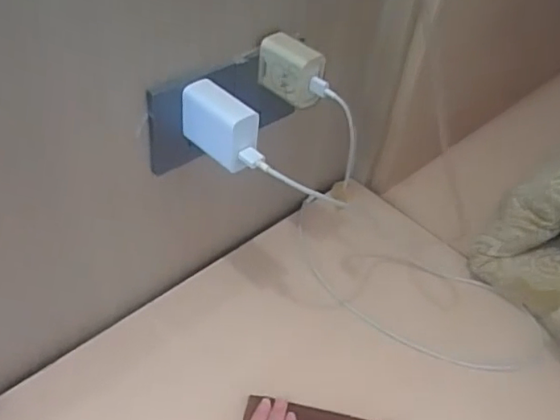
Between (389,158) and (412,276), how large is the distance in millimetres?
165

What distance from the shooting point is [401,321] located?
1.936 ft

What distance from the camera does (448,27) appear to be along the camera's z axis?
1178 millimetres

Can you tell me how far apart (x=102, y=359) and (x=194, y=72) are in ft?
0.924

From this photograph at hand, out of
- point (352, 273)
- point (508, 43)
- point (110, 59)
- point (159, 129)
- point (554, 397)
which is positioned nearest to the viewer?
point (110, 59)

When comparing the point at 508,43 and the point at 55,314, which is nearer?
the point at 55,314

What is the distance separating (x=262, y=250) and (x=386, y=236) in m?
0.151

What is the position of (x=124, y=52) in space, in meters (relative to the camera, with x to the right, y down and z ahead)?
(-0.111, -0.112, 0.400)

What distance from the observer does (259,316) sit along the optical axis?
0.593m

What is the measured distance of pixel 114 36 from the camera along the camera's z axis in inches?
15.25

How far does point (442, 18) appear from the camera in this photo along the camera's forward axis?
3.856 feet

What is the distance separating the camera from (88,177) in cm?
44.4

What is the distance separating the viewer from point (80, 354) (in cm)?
52.6

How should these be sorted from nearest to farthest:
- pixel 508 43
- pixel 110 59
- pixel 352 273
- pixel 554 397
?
1. pixel 110 59
2. pixel 554 397
3. pixel 352 273
4. pixel 508 43

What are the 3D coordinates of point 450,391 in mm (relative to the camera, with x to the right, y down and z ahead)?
(163, 174, 538)

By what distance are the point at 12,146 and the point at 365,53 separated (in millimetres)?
402

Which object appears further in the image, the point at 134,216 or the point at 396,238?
the point at 396,238

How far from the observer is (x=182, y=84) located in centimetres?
45.1

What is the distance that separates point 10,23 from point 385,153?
1.573 ft

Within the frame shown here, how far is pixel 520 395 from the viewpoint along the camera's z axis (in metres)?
0.533

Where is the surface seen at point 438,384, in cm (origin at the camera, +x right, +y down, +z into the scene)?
(15.3, 16.9, 54.4)

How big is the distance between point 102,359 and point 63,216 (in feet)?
0.514

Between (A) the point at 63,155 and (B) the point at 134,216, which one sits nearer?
(A) the point at 63,155
